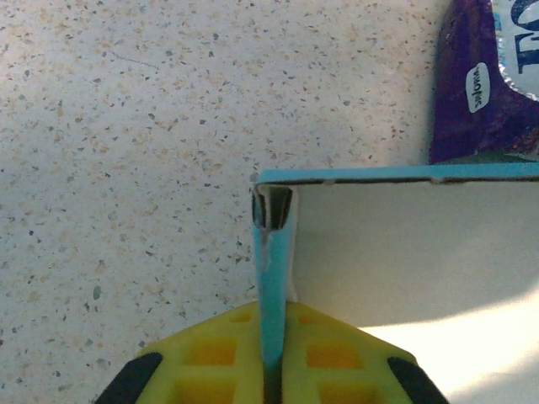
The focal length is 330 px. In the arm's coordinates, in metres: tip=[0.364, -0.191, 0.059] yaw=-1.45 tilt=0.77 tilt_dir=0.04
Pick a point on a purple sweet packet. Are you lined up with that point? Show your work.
Purple sweet packet: pixel (482, 93)
Going straight down, the gripper lands at: (266, 315)
Error right in the picture ≈ 0.090 m
Error up in the picture ≈ 0.092 m
Picture right, in the arm's axes = (cos(yaw), sin(yaw)) = (cos(-1.45), sin(-1.45)) = (0.121, -0.993)
Picture up, in the arm's axes = (-sin(yaw), cos(yaw)) = (0.993, 0.121)
Move = error right × picture right + error up × picture up = 0.090 × (0.121, -0.993) + 0.092 × (0.993, 0.121) = (0.102, -0.078) m
Target = tip + move = (0.364, -0.191) + (0.102, -0.078) = (0.466, -0.269) m
Length of the move = √(0.102² + (-0.078)²) = 0.128 m
Lined up (within 0.02 m)? 0.128 ≥ 0.02, so no
